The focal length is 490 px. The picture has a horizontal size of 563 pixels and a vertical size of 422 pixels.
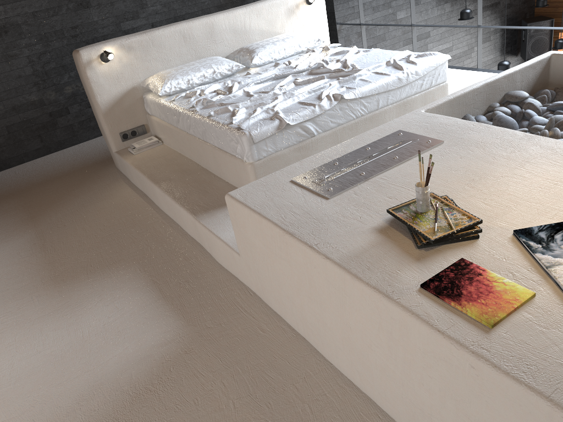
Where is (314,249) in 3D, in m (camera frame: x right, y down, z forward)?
(0.12, 0.14, 1.77)

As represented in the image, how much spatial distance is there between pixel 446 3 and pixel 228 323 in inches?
290

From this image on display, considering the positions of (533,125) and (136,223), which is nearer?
(533,125)

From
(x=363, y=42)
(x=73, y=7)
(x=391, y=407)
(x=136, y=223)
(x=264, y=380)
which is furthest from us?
(x=363, y=42)

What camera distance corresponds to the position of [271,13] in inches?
192

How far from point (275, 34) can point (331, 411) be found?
4.04m

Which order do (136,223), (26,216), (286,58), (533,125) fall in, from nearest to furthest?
(533,125) < (136,223) < (26,216) < (286,58)

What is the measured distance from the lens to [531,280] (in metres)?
1.42

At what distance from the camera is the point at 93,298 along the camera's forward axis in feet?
9.20

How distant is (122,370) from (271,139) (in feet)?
5.08

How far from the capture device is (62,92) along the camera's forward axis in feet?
17.7

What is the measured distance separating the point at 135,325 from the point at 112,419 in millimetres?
584

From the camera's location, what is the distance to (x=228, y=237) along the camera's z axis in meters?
2.71

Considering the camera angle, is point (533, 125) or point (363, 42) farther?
point (363, 42)

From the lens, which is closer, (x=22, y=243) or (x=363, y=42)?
(x=22, y=243)

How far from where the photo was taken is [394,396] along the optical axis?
1670 mm

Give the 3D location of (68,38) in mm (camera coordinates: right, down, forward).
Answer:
(-2302, -1851, 5267)

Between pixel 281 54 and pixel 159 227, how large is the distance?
2.11m

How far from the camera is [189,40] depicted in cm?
452

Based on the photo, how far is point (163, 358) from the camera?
2.26 meters

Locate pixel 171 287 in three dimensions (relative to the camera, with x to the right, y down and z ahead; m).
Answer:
(-0.62, 0.44, 2.75)

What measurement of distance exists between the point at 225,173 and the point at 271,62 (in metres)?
1.64

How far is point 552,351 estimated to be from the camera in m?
1.18
